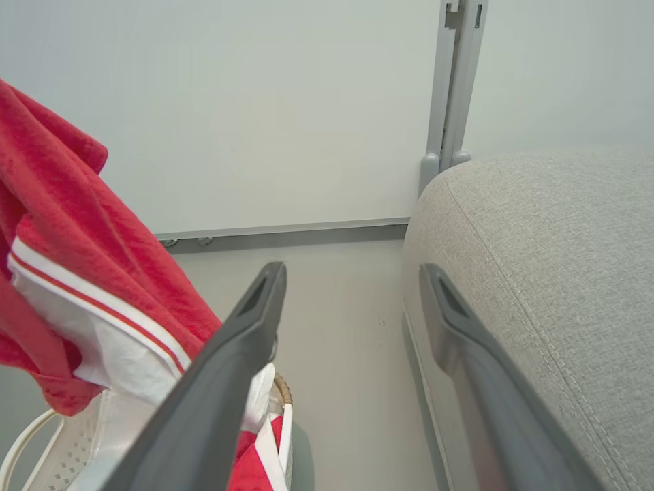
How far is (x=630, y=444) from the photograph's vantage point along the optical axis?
0.564ft

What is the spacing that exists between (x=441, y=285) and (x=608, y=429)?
0.601 ft

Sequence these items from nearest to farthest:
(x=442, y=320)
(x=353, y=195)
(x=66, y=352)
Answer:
(x=442, y=320) → (x=66, y=352) → (x=353, y=195)

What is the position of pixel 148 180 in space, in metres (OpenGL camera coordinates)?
(-0.383, 0.140, -0.733)

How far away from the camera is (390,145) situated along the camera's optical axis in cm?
69.3

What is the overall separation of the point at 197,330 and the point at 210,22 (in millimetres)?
537

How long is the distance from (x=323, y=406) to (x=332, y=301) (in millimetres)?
220

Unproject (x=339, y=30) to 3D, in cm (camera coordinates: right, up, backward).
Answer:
(2.2, 37.1, -57.1)

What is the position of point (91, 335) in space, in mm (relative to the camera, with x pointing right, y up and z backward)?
(-158, -61, -228)

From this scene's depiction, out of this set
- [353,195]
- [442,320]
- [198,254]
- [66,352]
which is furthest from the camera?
[198,254]

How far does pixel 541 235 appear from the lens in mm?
293

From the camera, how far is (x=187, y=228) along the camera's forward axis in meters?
0.81

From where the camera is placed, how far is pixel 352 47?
1.925ft

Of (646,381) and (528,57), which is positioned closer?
(646,381)

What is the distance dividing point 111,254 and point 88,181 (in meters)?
0.05

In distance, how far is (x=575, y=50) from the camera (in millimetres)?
585

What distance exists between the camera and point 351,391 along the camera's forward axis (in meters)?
0.55

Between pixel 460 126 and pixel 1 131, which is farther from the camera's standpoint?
pixel 460 126

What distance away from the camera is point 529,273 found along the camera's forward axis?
27.2 centimetres

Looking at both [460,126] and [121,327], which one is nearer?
[121,327]

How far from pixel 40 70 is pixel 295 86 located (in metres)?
0.46

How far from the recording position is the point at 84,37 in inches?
22.42

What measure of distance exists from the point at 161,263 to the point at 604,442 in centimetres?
30.6
